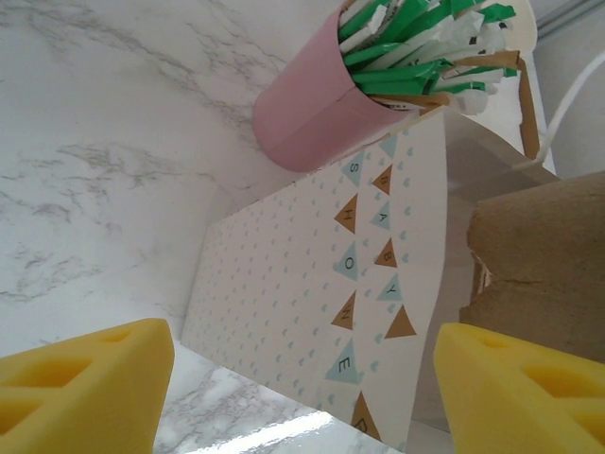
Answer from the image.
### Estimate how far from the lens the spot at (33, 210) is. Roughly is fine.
Somewhere near 0.29 metres.

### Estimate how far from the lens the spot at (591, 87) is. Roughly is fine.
Somewhere near 0.73 metres.

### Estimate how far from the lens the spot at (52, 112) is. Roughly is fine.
Somewhere near 0.31 metres.

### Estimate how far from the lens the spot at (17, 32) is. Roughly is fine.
Somewhere near 0.30 metres.

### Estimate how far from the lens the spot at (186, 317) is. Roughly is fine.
Somewhere near 0.32 metres.

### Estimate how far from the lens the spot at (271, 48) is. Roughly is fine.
Somewhere near 0.43 metres.

